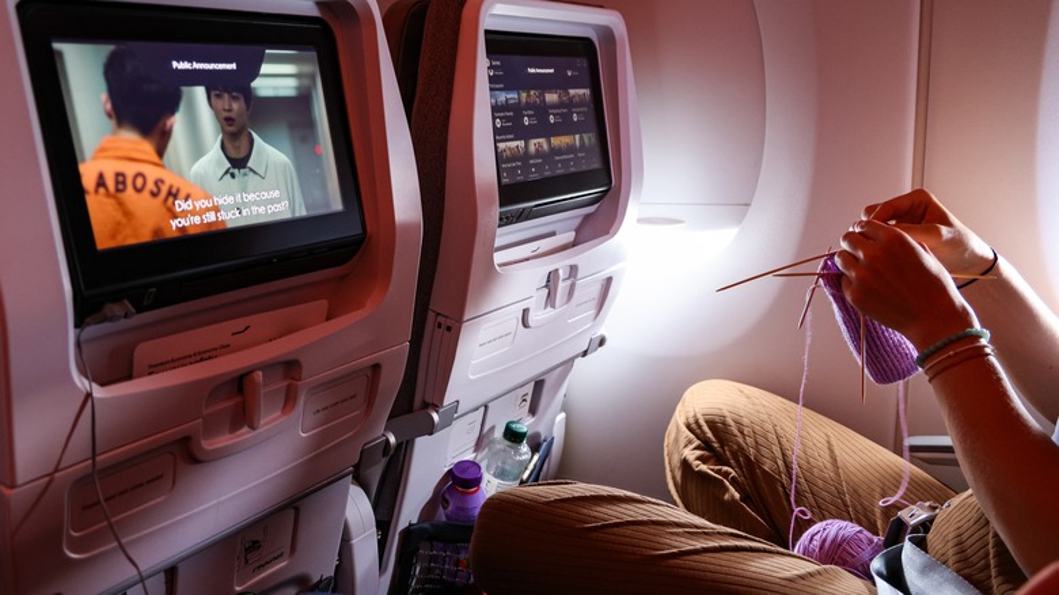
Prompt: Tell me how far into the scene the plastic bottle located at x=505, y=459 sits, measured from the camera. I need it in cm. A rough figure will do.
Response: 153 cm

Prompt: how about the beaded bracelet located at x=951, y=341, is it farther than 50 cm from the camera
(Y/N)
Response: Y

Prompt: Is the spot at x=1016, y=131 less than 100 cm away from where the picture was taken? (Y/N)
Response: N

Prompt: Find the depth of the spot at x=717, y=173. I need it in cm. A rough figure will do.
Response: 166 cm

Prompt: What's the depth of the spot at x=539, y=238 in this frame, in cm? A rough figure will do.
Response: 142 cm

